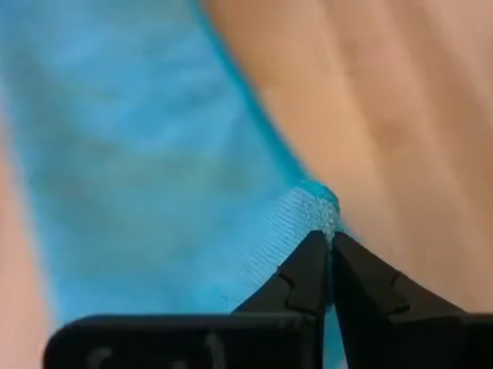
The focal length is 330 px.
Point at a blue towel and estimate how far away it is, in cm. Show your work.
Position in the image: (176, 200)
Edge pixels: (20, 176), (264, 115)
Apparent size = √((264 − 20)² + (176 − 115)²) = 252 px
Physical size ≈ 15.1 cm
Distance from the camera = focal length × physical size / apparent size = 330 × 15.1 / 252 = 19.8 cm
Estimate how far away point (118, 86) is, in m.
0.21
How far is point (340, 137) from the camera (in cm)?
20.0
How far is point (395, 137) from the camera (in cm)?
19.9
